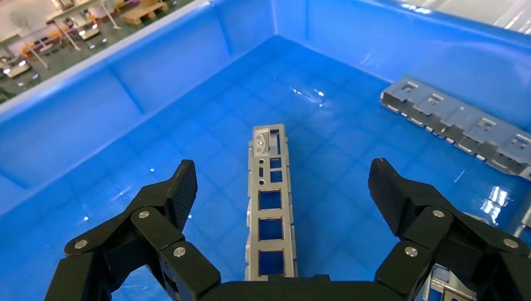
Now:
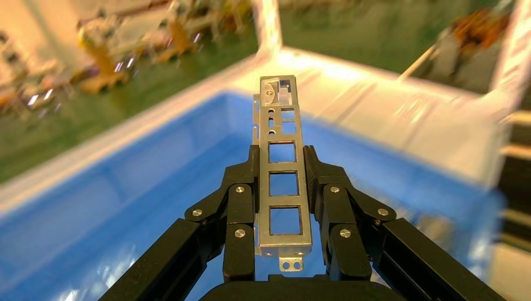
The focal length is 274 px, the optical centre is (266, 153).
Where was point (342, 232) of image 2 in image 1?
on the gripper
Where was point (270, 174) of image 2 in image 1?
moved
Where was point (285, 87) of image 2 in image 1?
moved
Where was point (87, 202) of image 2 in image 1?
[98, 110]
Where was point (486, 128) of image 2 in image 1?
out of view
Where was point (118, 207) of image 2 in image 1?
[137, 120]
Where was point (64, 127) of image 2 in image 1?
hidden
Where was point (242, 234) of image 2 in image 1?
on the gripper
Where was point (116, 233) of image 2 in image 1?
[135, 149]
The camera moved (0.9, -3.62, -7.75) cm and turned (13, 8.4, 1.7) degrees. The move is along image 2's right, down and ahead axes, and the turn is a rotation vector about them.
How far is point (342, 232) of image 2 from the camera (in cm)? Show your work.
Same point in image 1: it moves with the camera, so can't triangulate
Depth: about 9.3 cm
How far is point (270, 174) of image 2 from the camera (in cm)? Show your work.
Same point in image 1: it moved, so can't triangulate
Depth: about 15.2 cm
